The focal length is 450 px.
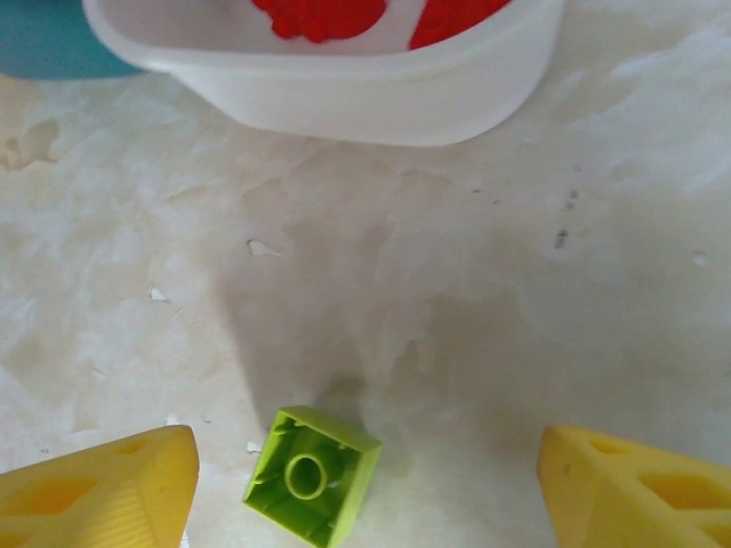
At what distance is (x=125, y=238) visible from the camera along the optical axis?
0.680 ft

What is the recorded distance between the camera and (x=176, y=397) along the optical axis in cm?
18.1

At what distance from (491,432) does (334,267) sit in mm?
80

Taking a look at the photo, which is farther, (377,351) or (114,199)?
(114,199)

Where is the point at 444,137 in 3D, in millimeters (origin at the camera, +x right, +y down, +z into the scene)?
(28, -51, 161)

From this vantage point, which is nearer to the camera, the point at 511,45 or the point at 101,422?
the point at 511,45

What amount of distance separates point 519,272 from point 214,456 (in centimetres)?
13.1

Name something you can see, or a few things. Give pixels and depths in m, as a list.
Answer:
- lime brick (311, 476): 0.143 m

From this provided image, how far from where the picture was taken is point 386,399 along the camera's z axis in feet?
0.510

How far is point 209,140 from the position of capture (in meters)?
0.204

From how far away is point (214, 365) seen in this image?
17.9cm

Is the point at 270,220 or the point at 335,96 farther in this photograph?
the point at 270,220

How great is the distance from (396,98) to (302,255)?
74 millimetres

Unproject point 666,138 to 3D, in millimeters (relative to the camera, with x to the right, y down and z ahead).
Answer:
(98, -46, 145)

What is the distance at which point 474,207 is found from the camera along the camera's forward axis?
16.0 centimetres

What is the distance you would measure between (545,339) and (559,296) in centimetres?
1.5

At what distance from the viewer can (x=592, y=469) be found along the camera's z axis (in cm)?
7.3

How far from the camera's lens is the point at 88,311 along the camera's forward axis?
0.672 feet
